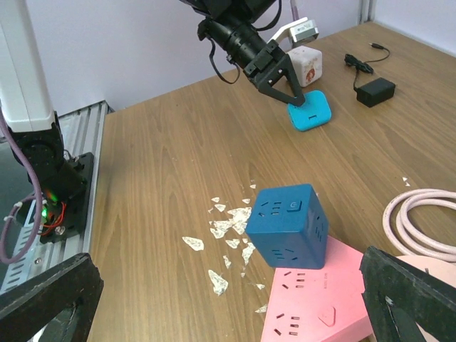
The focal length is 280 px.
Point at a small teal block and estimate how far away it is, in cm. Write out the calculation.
Pixel: (312, 114)
Opposite edges: (290, 118), (328, 103)
Size in pixels = sqrt((328 - 290)^2 + (118 - 103)^2) = 41 px
Real size ≈ 6.5 cm
Depth = focal length * real size / size in pixels = 280 * 6.5 / 41 = 44.4 cm
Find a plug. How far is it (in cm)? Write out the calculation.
Pixel: (371, 94)
Opposite edges: (371, 81), (380, 102)
Size in pixels = sqrt((380 - 371)^2 + (102 - 81)^2) = 23 px
Real size ≈ 4.0 cm
Depth = focal length * real size / size in pixels = 280 * 4.0 / 23 = 48.7 cm
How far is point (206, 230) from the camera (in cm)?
38.0
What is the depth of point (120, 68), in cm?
67.3
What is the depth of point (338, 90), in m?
0.527
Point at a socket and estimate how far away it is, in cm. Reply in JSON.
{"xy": [315, 306], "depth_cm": 23.9}
